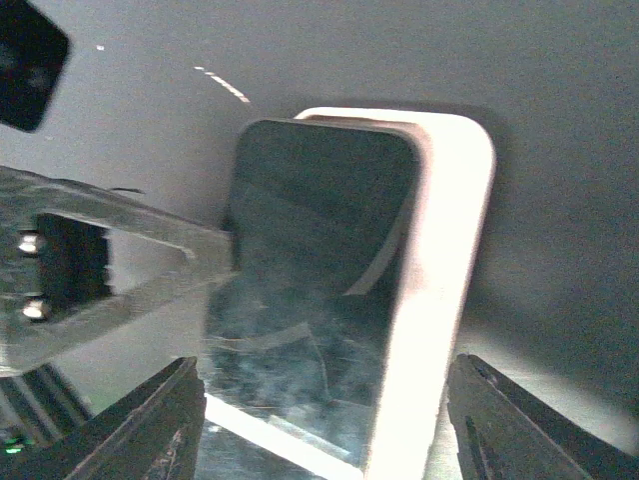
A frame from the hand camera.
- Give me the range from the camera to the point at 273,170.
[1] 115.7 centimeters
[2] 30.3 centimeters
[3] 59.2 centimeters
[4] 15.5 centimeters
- [4]
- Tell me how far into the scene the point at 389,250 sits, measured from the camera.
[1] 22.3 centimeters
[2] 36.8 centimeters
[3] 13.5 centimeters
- [3]
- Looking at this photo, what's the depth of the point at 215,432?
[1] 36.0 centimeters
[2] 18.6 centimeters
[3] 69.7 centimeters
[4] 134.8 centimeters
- [2]
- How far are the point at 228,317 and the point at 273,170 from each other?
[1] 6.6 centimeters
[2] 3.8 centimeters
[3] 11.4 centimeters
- [1]
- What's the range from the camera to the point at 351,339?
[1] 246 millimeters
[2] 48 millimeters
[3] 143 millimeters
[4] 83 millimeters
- [3]
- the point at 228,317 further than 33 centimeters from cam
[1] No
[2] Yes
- [1]
